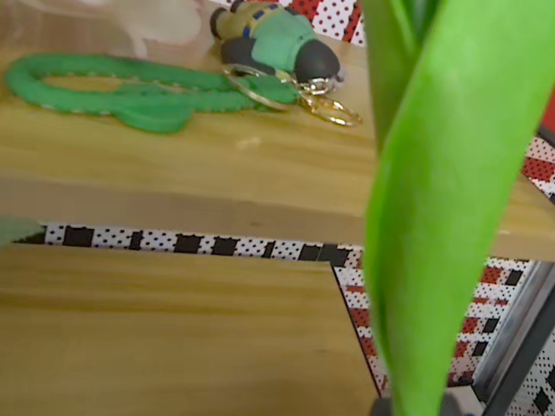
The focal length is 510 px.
The distance between the lens and the spot at pixel (27, 392) is 29.6 cm.
When the spot at pixel (3, 336) and the spot at pixel (227, 287) are compared by distance to the camera, the closer is the spot at pixel (3, 336).
From where the picture was taken, the spot at pixel (76, 407) is about 29.4 cm away.
In this image, the depth of the spot at pixel (316, 2) is roughly 36.8 cm.
In camera coordinates, the spot at pixel (159, 89) has a depth of 17.3 cm.
Looking through the camera, the spot at pixel (194, 303) is about 36.5 cm away.
